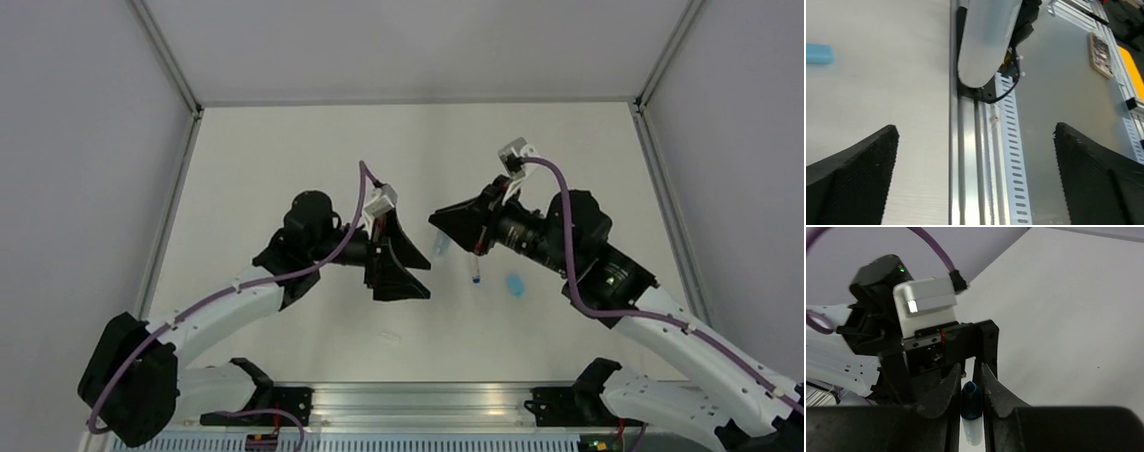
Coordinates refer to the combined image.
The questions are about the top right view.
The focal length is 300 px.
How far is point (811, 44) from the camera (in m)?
0.355
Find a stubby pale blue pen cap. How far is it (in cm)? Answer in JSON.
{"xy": [813, 53], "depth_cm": 35.0}
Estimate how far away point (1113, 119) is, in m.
0.694
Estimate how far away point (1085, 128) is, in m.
0.611
